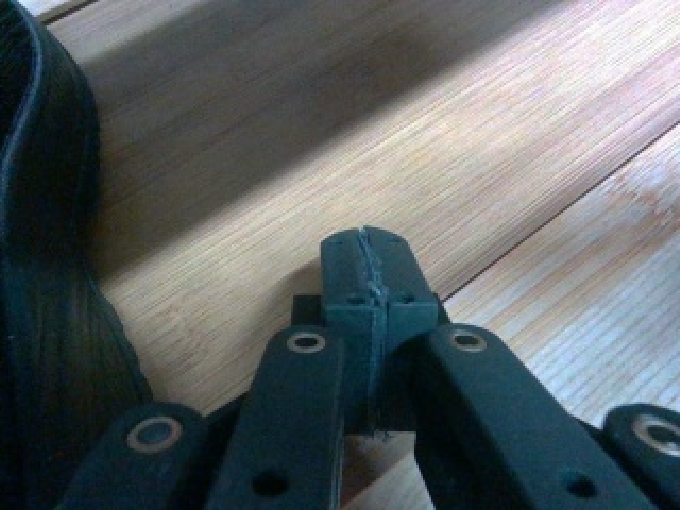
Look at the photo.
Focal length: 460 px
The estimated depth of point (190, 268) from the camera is 12.3 cm.
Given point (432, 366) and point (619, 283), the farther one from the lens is point (619, 283).
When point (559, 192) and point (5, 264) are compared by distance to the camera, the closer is point (5, 264).
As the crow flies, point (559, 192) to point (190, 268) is 10.2 cm.
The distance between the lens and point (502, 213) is 12.5 cm.
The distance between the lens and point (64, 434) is 7.6 cm.
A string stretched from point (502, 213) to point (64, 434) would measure 11.1 cm.
